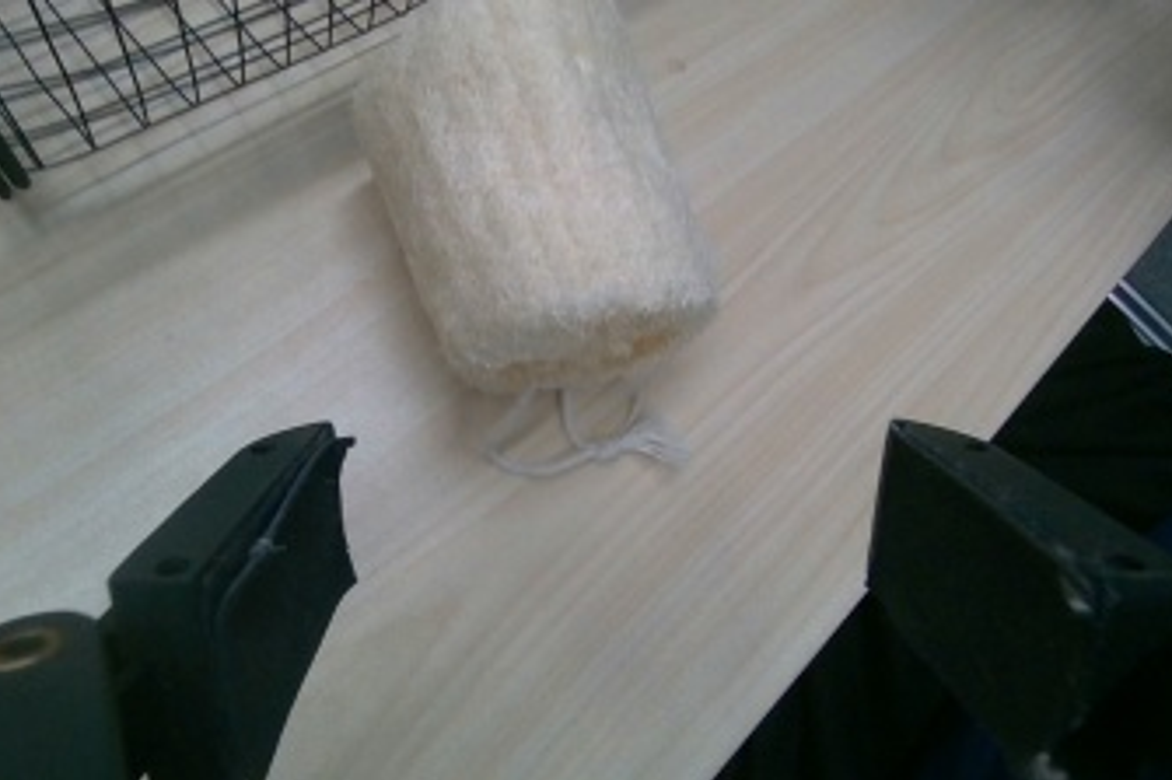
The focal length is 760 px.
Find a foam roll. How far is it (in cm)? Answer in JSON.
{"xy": [554, 246], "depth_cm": 14.4}
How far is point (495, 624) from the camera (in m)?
0.18
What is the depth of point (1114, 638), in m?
0.06
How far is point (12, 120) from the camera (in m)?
0.17
